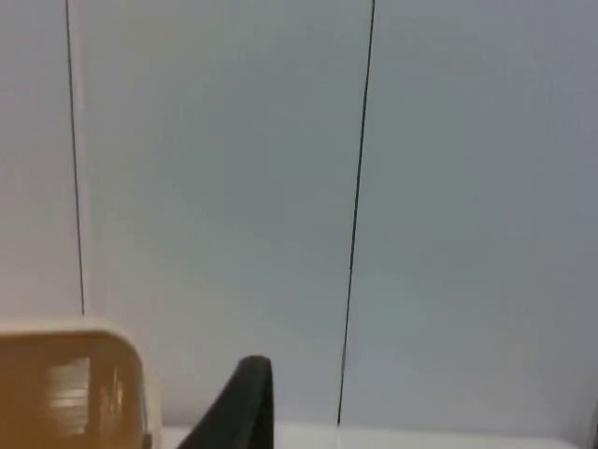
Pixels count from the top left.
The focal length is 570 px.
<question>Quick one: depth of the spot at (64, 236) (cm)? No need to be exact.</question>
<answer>About 84 centimetres</answer>
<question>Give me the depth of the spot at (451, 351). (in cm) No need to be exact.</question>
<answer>About 90 centimetres</answer>
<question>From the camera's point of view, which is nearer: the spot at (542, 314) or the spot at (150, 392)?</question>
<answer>The spot at (150, 392)</answer>
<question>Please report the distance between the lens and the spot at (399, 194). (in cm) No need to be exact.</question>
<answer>About 82 centimetres</answer>
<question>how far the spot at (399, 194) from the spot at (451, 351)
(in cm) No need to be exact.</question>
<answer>About 27 centimetres</answer>
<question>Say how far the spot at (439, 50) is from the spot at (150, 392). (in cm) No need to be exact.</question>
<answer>About 58 centimetres</answer>
